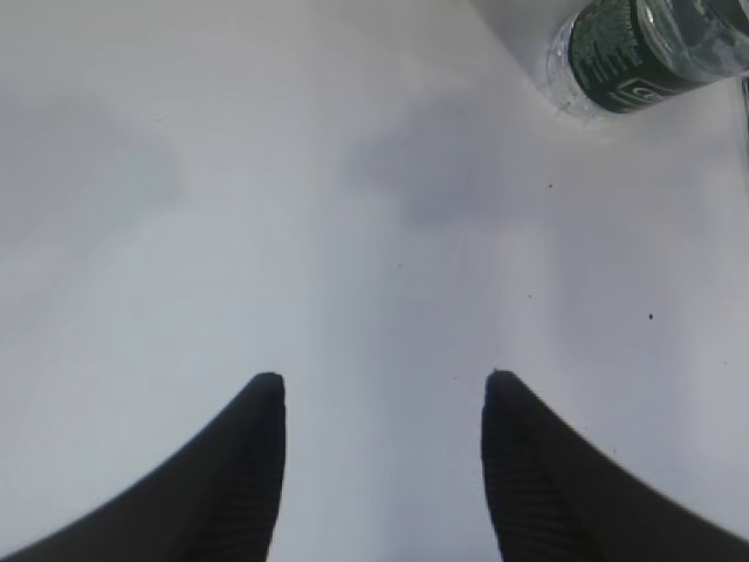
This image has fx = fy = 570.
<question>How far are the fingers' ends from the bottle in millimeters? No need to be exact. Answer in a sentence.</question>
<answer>Measured at the fingertips, my distance to the bottle is 203mm.</answer>
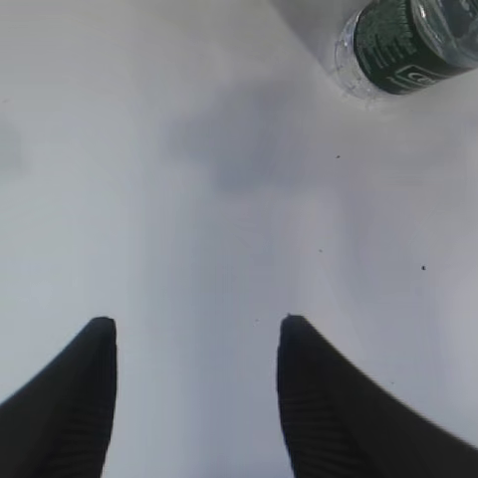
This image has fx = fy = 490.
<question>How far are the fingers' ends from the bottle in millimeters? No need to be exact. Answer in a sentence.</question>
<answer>Measured at the fingertips, my distance to the bottle is 205mm.</answer>
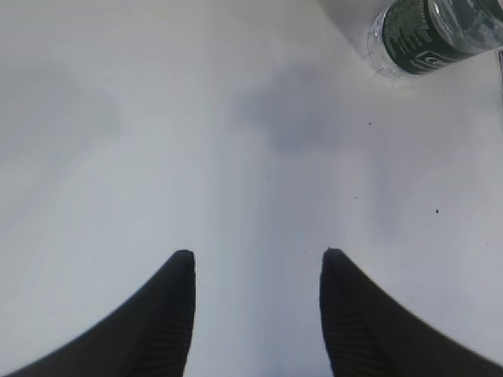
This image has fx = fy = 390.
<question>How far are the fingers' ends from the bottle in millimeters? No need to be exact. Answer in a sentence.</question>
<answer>Measured at the fingertips, my distance to the bottle is 205mm.</answer>
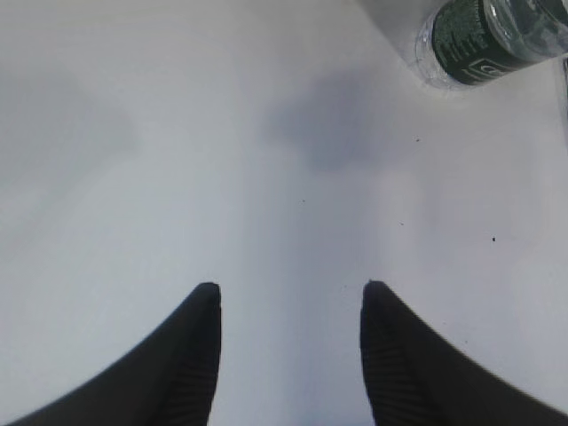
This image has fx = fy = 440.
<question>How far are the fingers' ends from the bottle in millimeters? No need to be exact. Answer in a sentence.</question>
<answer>Measured at the fingertips, my distance to the bottle is 204mm.</answer>
